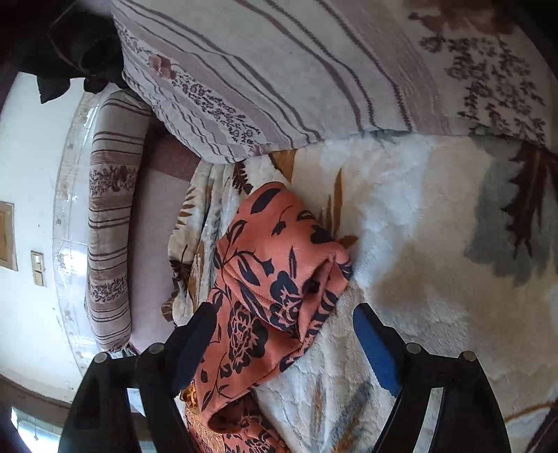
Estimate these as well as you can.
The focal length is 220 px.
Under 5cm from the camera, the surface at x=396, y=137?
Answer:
No.
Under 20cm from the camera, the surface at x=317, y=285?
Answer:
Yes.
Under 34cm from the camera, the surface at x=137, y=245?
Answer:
No.
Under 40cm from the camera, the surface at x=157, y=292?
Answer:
No.
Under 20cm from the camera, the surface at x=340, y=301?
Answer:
Yes.
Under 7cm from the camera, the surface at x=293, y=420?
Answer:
No.
